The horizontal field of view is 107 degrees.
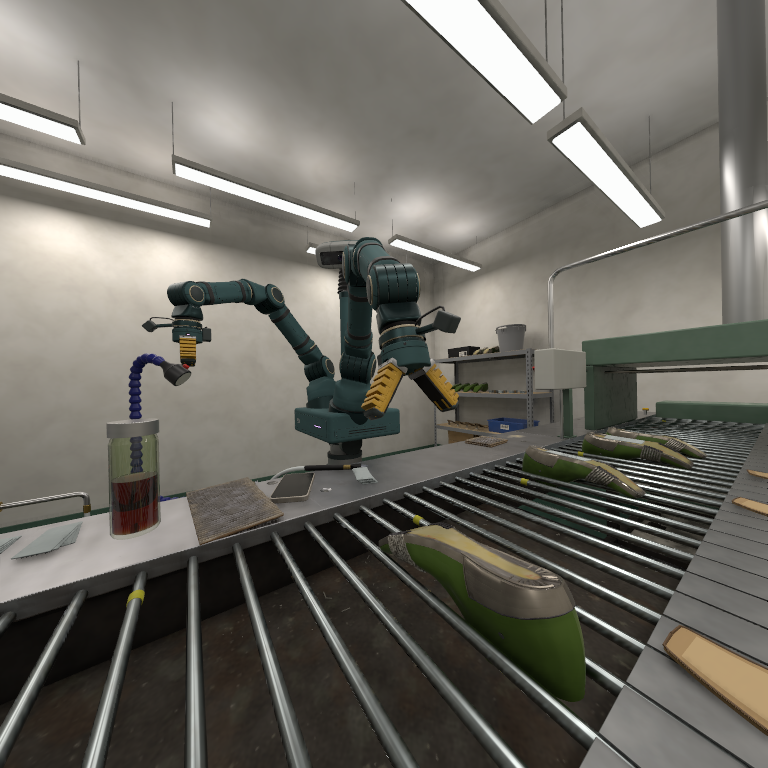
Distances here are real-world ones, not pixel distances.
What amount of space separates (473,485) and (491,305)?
300.7 centimetres

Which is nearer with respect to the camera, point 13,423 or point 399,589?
point 399,589

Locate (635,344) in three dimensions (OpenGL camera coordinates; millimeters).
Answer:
(1046, 164, -1171)

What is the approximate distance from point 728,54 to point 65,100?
3286 mm

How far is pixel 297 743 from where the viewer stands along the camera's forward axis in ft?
0.65

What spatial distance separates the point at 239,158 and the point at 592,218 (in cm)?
290.9

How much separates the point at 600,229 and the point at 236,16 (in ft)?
9.10

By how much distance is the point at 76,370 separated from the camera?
2.01m

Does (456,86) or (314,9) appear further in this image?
(456,86)

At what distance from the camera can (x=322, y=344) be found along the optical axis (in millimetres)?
3072

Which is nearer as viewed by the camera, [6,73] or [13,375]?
[6,73]

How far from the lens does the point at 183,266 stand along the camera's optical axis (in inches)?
93.51

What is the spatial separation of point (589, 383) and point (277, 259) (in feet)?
9.20

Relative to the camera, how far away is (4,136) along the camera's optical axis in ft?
6.04

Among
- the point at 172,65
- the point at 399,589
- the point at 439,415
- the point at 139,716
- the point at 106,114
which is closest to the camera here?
the point at 139,716

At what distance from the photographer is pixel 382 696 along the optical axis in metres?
0.32

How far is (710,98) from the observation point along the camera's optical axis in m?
1.70

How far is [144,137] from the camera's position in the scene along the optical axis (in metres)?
1.89

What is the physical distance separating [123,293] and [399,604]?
2.85 metres

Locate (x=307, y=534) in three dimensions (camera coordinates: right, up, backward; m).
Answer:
(-0.143, -0.282, -0.527)

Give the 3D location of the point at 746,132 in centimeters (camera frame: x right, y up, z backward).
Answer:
(140.6, 97.6, -109.2)

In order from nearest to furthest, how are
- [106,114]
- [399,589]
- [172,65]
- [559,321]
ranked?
[399,589] < [172,65] < [106,114] < [559,321]

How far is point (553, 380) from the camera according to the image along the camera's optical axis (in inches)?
42.38
